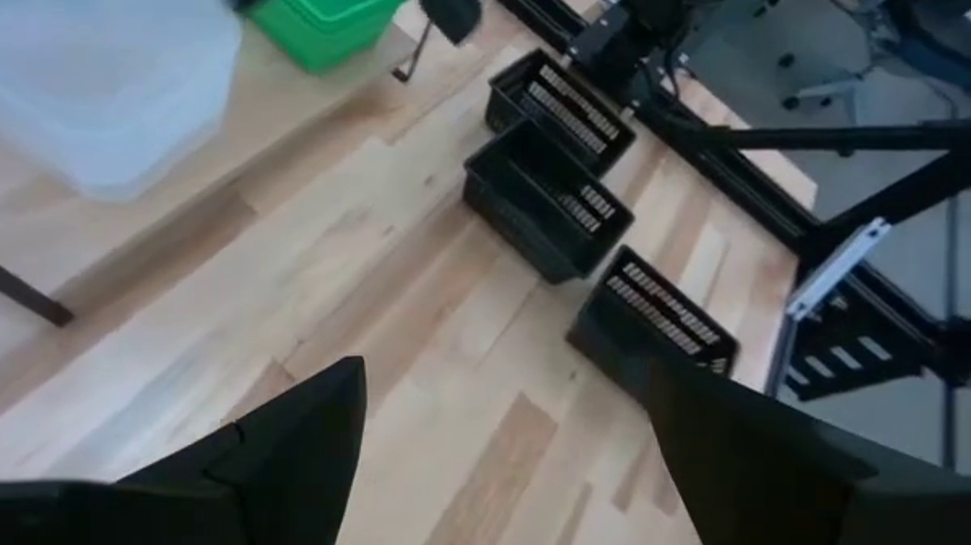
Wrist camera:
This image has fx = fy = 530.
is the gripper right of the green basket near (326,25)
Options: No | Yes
Yes
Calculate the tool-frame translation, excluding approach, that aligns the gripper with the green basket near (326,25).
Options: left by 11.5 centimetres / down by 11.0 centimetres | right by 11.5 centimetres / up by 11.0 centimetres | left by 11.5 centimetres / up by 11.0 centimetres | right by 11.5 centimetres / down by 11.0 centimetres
left by 11.5 centimetres / up by 11.0 centimetres
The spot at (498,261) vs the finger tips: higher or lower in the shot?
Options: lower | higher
higher
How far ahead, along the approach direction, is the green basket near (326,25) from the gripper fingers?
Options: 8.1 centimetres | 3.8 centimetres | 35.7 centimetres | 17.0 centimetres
35.7 centimetres
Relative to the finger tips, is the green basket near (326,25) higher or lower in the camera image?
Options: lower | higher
higher
